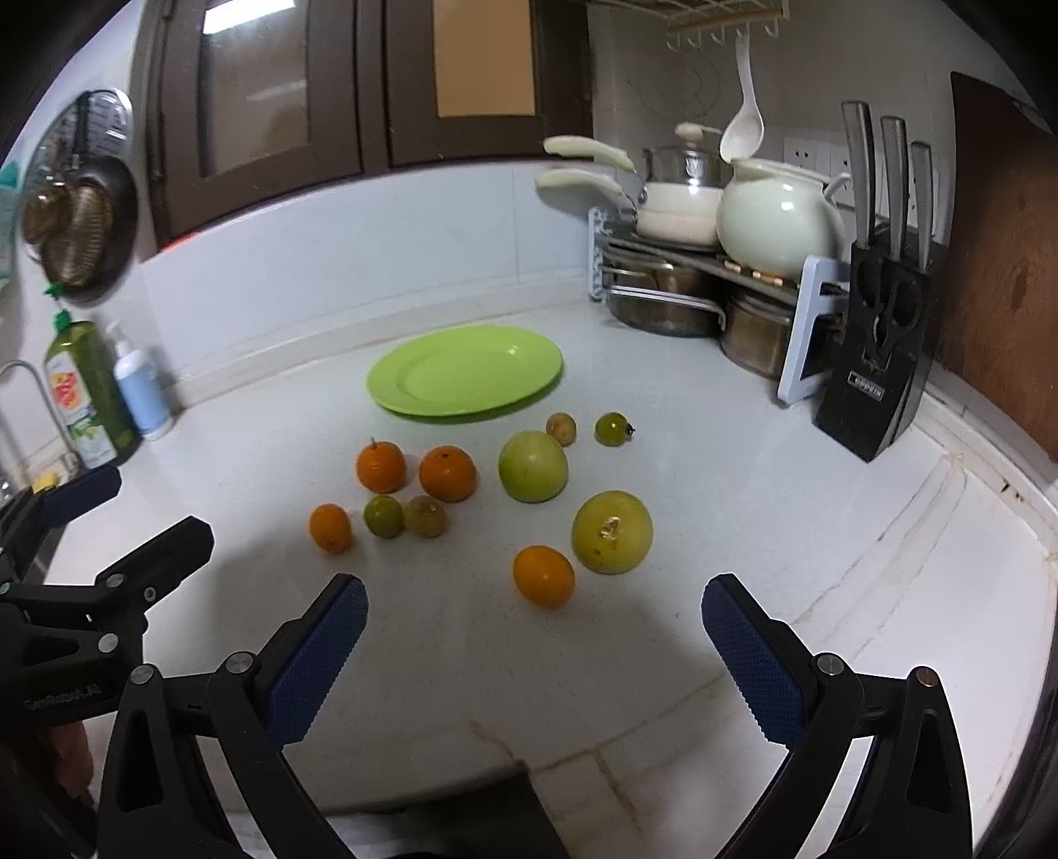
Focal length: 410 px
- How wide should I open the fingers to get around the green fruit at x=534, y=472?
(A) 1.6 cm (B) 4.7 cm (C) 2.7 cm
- (B) 4.7 cm
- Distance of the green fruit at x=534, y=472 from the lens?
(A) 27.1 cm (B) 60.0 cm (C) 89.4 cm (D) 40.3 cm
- (A) 27.1 cm
